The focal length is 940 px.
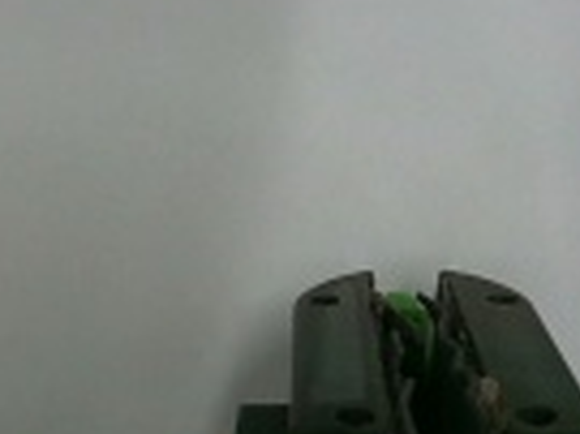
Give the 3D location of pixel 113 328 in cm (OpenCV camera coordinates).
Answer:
(-2.1, 1.4, 11.4)

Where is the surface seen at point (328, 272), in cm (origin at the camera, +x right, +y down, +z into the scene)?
(0.5, 0.7, 11.5)

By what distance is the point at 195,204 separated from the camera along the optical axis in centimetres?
11.7

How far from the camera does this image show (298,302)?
0.369 feet

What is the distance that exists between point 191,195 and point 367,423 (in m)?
0.047

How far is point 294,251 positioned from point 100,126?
0.029m

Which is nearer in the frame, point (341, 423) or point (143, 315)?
point (341, 423)

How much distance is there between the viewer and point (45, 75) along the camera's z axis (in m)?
0.120

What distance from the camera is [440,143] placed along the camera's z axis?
0.118 meters

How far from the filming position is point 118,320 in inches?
4.48

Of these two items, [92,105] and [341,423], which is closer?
[341,423]

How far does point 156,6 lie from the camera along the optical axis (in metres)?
0.122

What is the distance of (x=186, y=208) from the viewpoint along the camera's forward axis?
117mm

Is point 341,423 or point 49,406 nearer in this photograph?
point 341,423

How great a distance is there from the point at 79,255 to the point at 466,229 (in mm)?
48

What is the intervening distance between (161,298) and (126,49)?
3.2cm

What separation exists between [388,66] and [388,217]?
0.019m

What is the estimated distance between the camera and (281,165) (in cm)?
11.8

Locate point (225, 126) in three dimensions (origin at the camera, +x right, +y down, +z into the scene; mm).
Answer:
(-8, -11, 119)

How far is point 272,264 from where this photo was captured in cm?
11.5
